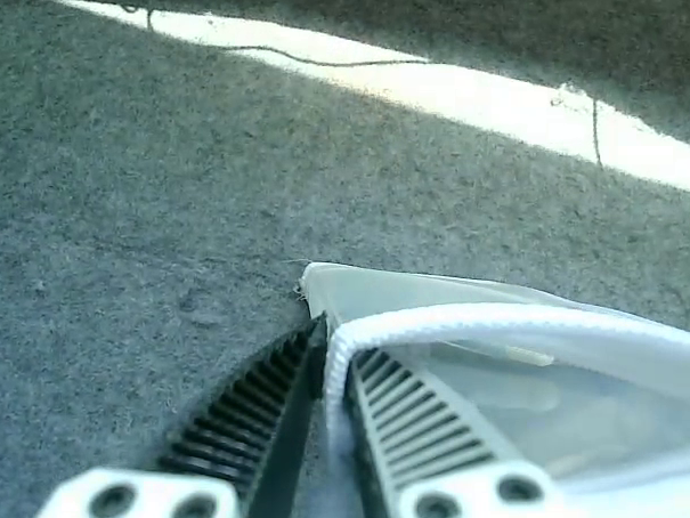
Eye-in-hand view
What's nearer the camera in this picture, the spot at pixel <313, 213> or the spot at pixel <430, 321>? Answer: spot at pixel <430, 321>
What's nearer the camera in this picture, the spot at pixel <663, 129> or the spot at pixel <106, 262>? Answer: spot at pixel <106, 262>
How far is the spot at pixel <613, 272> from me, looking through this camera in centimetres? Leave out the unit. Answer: 32.3
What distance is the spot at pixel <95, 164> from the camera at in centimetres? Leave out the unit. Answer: 32.1
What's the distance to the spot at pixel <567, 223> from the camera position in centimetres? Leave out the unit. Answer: 33.0
